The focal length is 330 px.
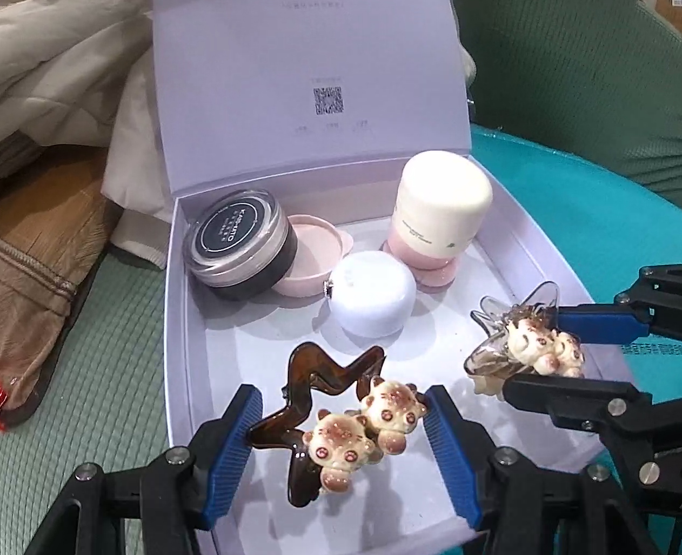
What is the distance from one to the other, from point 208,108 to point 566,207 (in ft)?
1.133

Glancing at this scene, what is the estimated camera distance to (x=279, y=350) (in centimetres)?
19.1

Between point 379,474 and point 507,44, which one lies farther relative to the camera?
point 507,44

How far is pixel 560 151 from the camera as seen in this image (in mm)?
390

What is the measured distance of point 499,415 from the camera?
169mm

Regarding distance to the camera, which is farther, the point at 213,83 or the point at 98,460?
the point at 213,83

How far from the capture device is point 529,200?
0.946 feet

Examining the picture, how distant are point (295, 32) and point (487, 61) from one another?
0.977ft

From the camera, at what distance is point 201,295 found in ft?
0.652

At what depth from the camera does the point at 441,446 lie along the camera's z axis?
0.289 ft

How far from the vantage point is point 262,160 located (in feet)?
0.736

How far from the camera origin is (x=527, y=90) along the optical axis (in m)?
0.355

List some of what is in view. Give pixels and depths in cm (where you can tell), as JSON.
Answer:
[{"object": "green sofa", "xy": [57, 387]}, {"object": "black-lidded jar", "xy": [240, 246], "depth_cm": 17.3}, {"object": "open lavender box", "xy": [181, 387], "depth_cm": 12.9}, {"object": "box lid", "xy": [305, 63], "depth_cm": 20.5}, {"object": "cream-capped pink bottle", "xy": [438, 209], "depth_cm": 18.1}, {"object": "pink dish", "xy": [313, 257], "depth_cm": 20.2}]

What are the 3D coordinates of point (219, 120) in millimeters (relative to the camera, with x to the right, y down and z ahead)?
(-85, -112, 206)

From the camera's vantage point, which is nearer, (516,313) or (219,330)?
(516,313)

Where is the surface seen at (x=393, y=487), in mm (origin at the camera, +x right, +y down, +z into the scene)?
(27, 107, 144)

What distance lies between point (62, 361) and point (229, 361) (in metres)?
0.144

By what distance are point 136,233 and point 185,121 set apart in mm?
94
